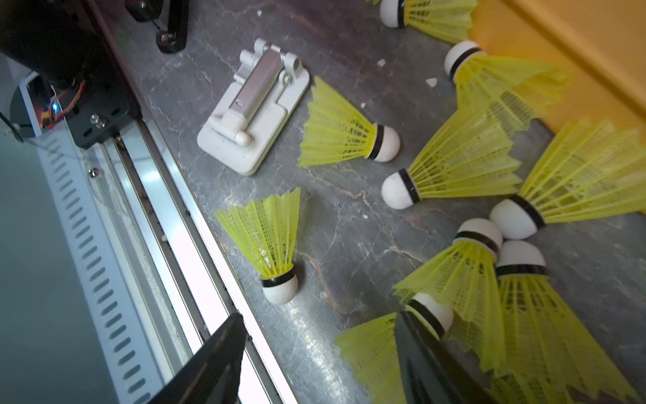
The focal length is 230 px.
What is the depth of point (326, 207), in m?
0.196
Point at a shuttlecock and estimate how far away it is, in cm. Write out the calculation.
Pixel: (261, 226)
Edge pixels: (257, 201), (286, 302)
Size in the image = √((286 - 257)² + (302 - 201)²) = 105 px
Actual size ≈ 7.5 cm
Distance = focal length · actual size / size in the image = 230 · 7.5 / 105 = 16.4 cm
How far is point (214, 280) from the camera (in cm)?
19.9
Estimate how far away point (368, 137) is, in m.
0.175
